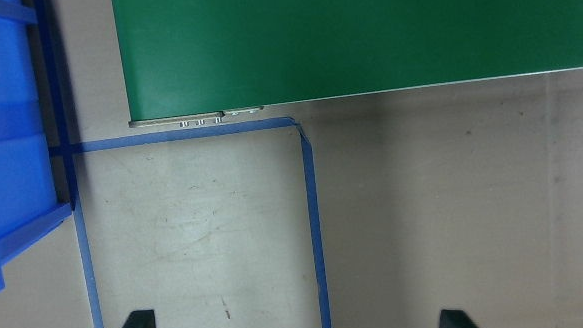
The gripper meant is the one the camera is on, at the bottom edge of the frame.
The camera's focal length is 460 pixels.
After going 13 in forward, am I still short of the blue bin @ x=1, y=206? True or false?
Answer: False.
What side-to-side motion aligns the claw with the blue bin?
Answer: Left: 8.9 in.
